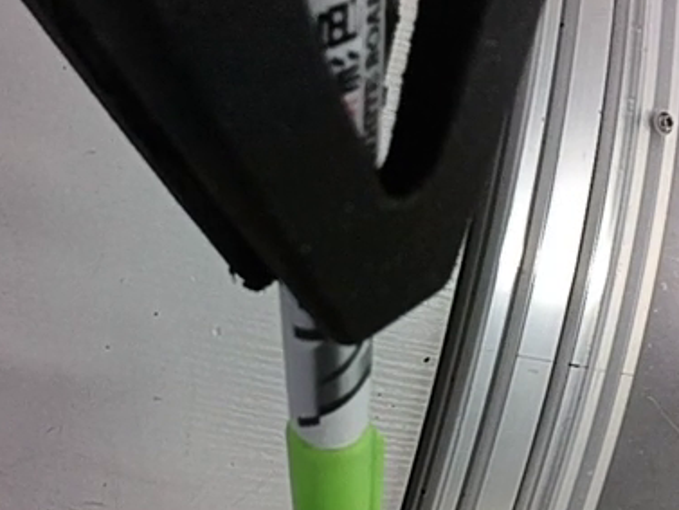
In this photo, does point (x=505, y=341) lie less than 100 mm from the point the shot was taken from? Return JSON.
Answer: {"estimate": false}
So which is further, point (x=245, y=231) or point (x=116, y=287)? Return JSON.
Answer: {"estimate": "point (x=116, y=287)"}
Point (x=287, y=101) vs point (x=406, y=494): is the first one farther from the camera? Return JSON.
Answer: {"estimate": false}
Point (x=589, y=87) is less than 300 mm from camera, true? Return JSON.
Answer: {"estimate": true}
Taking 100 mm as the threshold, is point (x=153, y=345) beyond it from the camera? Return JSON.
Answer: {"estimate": true}
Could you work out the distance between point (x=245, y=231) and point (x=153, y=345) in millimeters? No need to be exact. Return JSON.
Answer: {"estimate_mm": 192}
